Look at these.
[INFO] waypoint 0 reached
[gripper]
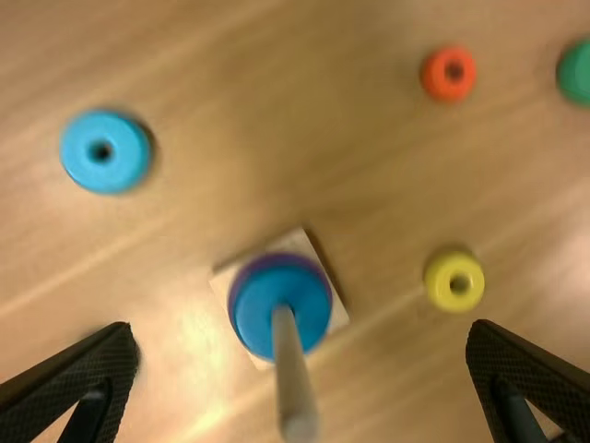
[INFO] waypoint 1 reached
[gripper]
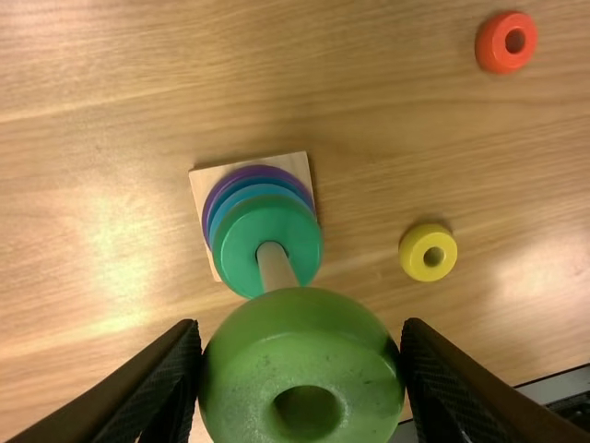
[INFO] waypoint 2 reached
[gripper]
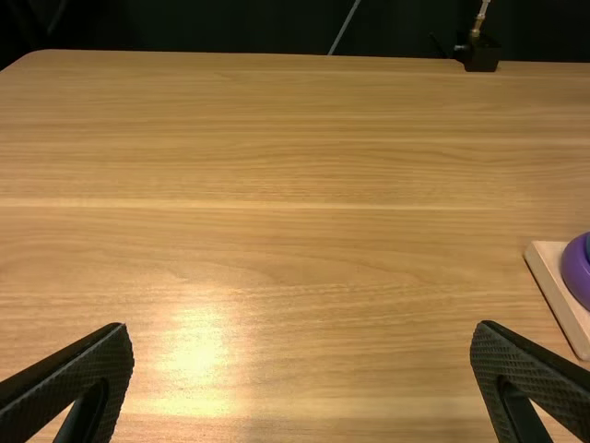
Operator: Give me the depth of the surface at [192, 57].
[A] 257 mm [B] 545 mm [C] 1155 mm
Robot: B
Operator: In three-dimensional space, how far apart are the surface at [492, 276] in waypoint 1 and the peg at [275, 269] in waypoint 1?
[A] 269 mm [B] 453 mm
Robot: A
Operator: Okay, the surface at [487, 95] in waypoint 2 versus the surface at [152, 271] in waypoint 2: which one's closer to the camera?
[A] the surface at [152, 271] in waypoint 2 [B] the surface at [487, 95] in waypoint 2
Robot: A
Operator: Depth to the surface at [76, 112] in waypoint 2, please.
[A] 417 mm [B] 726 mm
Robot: A
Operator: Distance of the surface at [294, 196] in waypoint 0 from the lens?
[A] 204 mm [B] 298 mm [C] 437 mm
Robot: B
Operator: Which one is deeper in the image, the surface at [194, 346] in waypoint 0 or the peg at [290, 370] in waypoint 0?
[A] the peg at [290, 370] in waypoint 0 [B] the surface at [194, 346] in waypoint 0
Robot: B
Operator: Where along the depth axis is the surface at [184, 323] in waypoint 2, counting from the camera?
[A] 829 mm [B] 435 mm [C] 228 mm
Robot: C
